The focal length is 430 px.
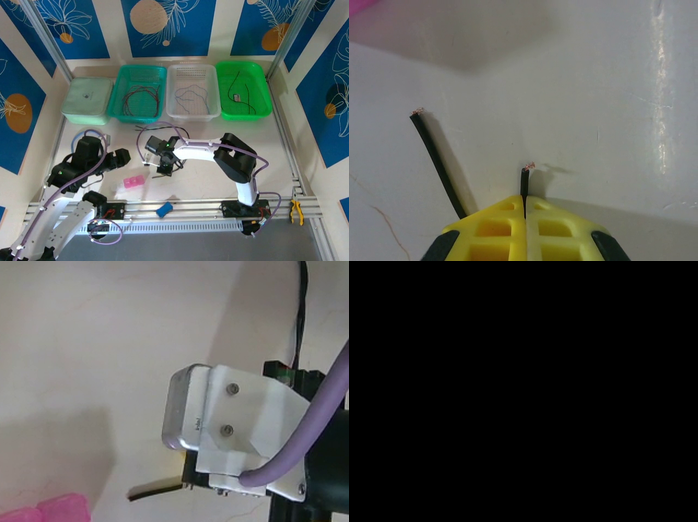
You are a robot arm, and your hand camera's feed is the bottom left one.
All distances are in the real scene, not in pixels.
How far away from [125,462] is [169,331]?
0.10 metres

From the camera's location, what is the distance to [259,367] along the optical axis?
0.37 metres

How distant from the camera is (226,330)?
35.3 centimetres

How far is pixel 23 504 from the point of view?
249 mm

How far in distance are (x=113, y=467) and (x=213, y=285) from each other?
16.4 centimetres

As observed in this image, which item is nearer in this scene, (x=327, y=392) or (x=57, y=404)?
(x=327, y=392)

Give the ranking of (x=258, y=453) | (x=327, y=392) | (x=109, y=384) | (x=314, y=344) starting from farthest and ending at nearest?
(x=314, y=344)
(x=109, y=384)
(x=258, y=453)
(x=327, y=392)

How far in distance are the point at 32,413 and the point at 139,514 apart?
10.4 centimetres

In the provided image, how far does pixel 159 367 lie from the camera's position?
312mm

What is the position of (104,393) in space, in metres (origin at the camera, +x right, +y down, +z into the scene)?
(-0.047, 0.001, 0.285)

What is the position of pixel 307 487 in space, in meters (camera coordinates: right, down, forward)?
(0.067, 0.049, 0.227)

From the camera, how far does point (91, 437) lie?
27.8 centimetres

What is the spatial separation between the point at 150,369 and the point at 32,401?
0.09m

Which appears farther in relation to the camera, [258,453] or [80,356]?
[80,356]

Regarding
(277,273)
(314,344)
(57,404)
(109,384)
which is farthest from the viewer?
(314,344)

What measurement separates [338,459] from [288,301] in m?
0.21

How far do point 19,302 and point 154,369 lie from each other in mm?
106

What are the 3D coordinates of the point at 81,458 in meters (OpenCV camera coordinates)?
(-0.060, 0.043, 0.273)

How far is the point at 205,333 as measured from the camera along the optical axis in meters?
0.34

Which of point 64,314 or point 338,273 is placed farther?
point 338,273

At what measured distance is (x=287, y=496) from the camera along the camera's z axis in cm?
21.8

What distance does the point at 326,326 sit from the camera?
1.410 feet

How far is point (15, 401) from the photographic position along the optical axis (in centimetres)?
24.9
